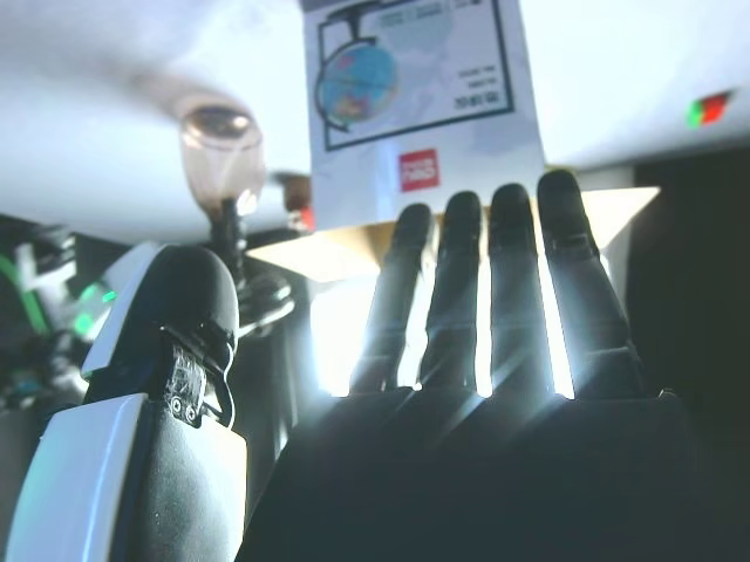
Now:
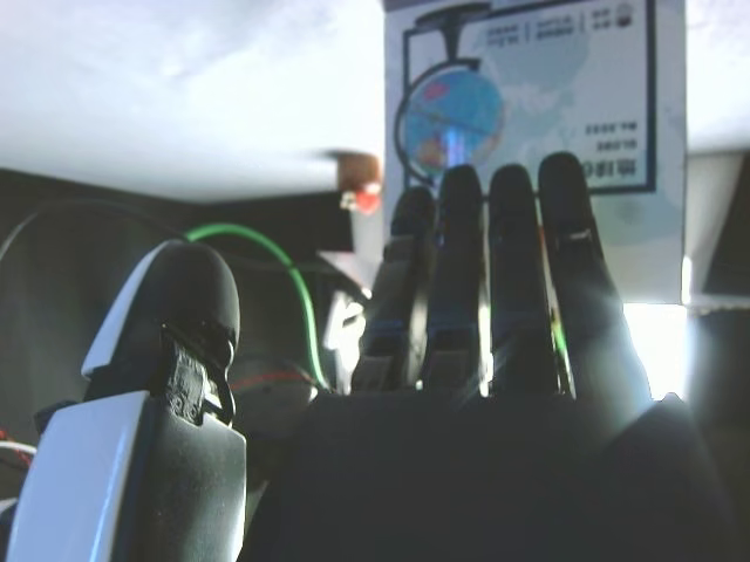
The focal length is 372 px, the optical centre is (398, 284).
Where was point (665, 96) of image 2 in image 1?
[511, 46]
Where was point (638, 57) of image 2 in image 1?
[489, 23]
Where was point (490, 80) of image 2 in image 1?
[385, 50]
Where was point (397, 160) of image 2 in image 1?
[318, 117]
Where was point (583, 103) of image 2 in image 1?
[454, 57]
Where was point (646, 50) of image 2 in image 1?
[494, 18]
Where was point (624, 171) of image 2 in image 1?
[490, 100]
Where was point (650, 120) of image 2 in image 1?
[504, 63]
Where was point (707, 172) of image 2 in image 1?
[611, 179]
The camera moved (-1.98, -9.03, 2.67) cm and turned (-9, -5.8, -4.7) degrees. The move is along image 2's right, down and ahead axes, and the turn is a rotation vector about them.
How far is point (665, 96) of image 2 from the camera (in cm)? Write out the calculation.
In image 1: (511, 46)
Lens distortion: too large to triangulate
Estimated depth ≈ 17.1 cm
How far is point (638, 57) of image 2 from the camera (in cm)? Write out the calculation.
In image 1: (489, 23)
Lens distortion: too large to triangulate
Estimated depth ≈ 17.4 cm
